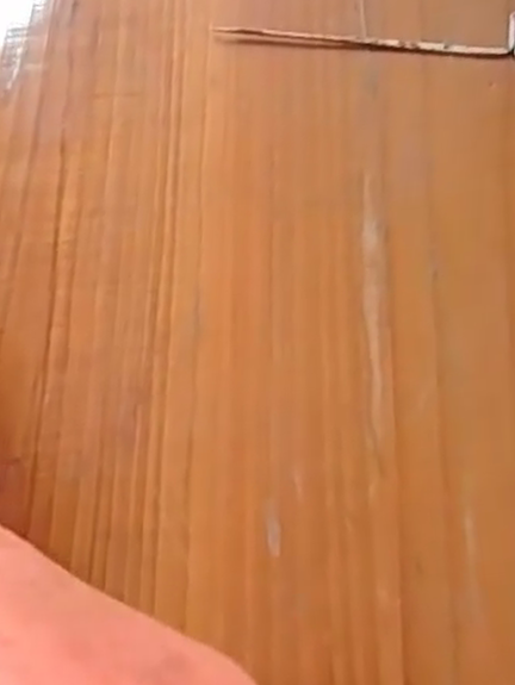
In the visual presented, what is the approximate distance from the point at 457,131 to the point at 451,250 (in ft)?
0.106

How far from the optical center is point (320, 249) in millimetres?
193

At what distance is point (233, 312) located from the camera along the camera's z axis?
189 millimetres

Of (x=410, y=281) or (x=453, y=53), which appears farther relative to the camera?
(x=453, y=53)

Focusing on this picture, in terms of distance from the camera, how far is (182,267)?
0.633 ft

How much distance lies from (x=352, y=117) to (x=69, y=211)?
7.0cm

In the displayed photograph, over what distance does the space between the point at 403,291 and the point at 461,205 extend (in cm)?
2.4

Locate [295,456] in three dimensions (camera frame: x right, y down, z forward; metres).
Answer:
(0.007, 0.022, 0.176)

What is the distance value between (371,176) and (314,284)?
3.0cm

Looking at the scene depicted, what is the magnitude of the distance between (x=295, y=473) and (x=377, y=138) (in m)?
0.081

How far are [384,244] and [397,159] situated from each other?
0.022 m

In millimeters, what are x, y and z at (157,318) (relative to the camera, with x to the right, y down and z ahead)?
(-21, -5, 187)

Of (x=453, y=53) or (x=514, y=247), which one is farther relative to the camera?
(x=453, y=53)

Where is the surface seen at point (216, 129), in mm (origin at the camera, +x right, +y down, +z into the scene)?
(-10, -51, 209)

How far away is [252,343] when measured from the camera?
0.610ft

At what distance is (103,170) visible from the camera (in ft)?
0.673

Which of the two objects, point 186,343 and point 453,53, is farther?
point 453,53

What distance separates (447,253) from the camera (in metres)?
0.188

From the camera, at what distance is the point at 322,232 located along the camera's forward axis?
0.194 m

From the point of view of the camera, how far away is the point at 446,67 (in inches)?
8.28

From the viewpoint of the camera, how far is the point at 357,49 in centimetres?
21.4
